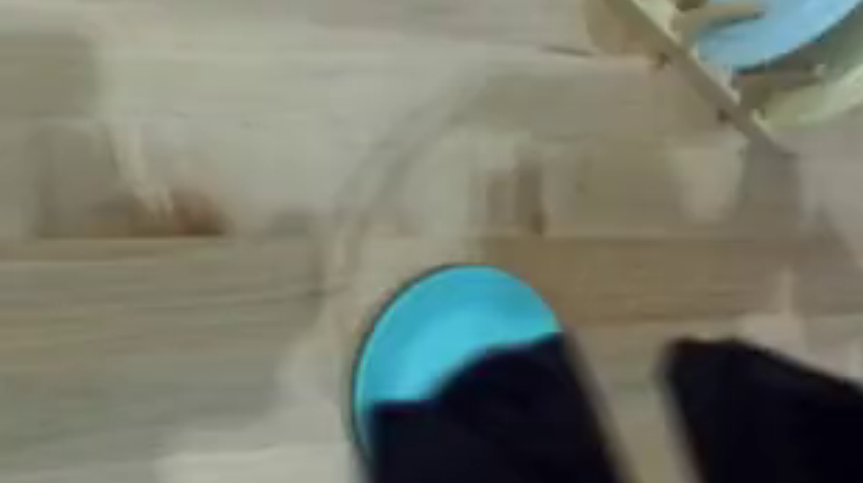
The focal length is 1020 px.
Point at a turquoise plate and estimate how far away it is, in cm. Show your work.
Pixel: (439, 333)
Edges: (351, 389), (524, 282)
Span in the image = √((524 − 351)² + (389 − 282)²) = 203 px
Real span ≈ 9.9 cm
Depth = focal length × real span ÷ span in the image = 1020 × 9.9 ÷ 203 = 49.7 cm
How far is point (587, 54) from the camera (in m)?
0.503
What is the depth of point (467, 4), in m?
0.469
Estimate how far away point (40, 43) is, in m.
0.387
